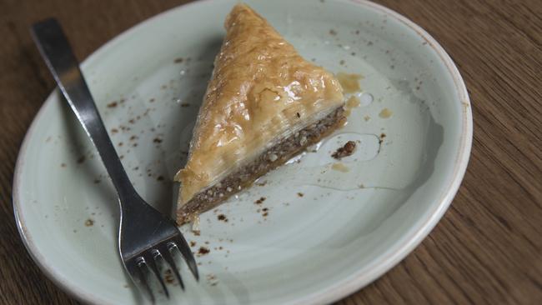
### gripper aperture needed for the fork tine at column 155, row 268?
0.3 cm

### From end to end, how long is the nut filling?
9.8 cm

### Checking: how far is the fork at column 136, row 213 from my camera right now?
41.0 cm

